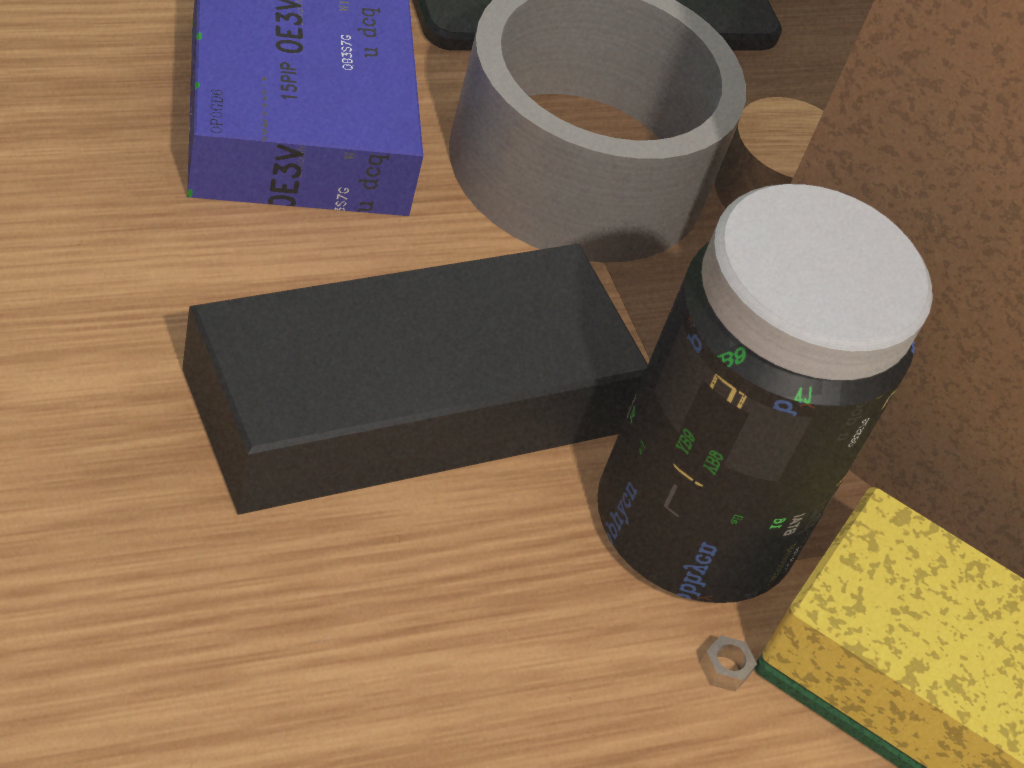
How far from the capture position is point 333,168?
0.570 m

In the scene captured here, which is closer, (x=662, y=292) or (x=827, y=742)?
(x=827, y=742)

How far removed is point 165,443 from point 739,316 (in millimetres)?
176

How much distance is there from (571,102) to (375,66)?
0.285 feet

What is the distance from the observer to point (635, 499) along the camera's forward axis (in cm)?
49.6

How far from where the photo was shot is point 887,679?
0.473 m

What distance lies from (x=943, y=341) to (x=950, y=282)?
20 mm

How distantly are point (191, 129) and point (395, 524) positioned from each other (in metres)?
0.156

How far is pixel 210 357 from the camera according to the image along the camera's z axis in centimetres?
49.6

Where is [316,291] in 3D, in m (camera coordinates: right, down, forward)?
(-0.057, -0.027, 0.519)

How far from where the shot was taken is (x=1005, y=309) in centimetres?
49.0

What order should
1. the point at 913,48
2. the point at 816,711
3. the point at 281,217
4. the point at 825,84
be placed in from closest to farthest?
the point at 913,48 → the point at 816,711 → the point at 281,217 → the point at 825,84

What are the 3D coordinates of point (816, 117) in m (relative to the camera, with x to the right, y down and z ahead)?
(0.108, -0.094, 0.627)

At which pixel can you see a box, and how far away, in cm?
(305, 104), 57.2 cm

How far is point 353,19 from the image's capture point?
0.605 m

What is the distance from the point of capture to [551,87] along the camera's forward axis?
0.645m

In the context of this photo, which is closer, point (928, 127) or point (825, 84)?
point (928, 127)

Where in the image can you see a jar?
(762, 390)

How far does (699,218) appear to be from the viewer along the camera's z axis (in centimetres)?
62.1
